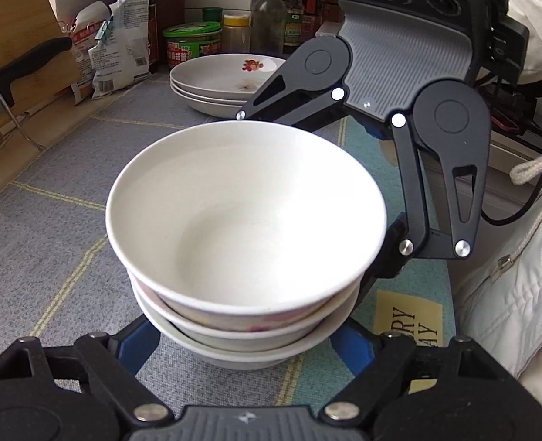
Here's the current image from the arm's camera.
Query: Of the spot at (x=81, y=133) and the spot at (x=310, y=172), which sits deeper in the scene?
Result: The spot at (x=81, y=133).
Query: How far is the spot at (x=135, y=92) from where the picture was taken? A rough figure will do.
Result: 43 cm.
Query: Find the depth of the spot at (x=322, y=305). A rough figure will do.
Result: 10 cm.
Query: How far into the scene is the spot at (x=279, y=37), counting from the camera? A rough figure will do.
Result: 56 cm.
